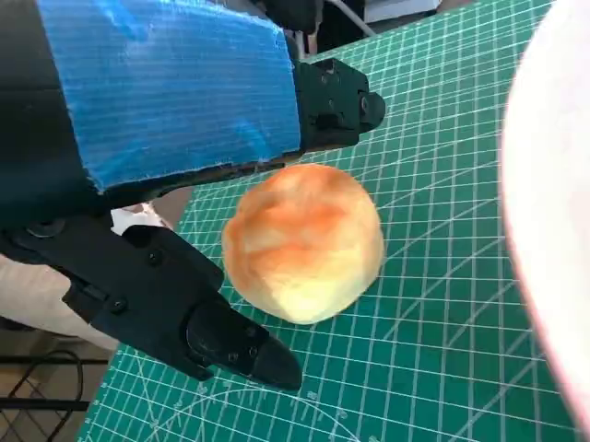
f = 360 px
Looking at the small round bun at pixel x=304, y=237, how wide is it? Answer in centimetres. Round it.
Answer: 7 centimetres
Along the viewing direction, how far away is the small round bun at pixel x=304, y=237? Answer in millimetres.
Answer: 145 millimetres
